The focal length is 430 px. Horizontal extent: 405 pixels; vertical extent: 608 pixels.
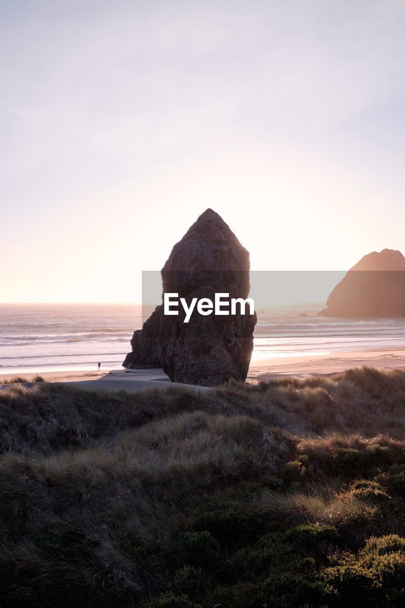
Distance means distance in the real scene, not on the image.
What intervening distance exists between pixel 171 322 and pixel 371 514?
541 inches

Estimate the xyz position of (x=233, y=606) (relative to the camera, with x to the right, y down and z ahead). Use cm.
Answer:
(30, 290, 408)

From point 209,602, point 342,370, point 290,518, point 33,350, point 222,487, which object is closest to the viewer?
point 209,602

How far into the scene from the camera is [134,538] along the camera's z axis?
5.34 metres

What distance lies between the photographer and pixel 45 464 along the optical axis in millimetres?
7023

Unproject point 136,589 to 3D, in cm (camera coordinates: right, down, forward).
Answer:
(-70, 303, 453)

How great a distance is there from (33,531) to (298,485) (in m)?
3.90

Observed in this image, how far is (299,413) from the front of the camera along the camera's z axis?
12.6 metres

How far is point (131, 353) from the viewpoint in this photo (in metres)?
28.4

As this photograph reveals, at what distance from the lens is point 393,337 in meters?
50.0

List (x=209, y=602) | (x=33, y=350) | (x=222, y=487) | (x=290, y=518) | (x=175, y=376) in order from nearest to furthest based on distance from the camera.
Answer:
1. (x=209, y=602)
2. (x=290, y=518)
3. (x=222, y=487)
4. (x=175, y=376)
5. (x=33, y=350)

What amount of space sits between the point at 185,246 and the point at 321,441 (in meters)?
11.6

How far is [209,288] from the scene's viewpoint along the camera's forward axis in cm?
1780

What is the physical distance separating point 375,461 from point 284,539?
352 centimetres

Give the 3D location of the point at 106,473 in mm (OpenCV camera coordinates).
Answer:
(-1561, 2755, 6938)

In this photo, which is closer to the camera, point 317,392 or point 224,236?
point 317,392

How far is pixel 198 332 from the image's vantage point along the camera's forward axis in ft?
57.8

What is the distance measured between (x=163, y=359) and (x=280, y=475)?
12194 millimetres

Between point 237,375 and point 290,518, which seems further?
point 237,375

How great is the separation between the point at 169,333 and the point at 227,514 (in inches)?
525

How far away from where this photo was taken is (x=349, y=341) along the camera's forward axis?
153 ft

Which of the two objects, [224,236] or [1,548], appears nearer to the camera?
[1,548]

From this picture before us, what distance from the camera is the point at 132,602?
174 inches
